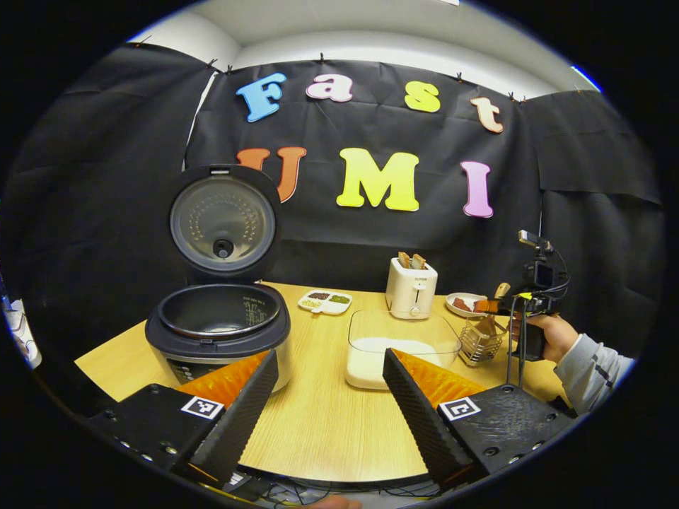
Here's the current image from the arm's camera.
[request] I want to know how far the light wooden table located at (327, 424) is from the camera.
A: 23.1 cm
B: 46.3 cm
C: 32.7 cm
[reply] A: 23.1 cm
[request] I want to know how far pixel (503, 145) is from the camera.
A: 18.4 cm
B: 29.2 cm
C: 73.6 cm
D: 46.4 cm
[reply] C: 73.6 cm
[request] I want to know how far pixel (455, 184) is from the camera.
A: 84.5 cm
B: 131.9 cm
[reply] A: 84.5 cm
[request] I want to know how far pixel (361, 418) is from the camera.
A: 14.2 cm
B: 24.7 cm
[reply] B: 24.7 cm
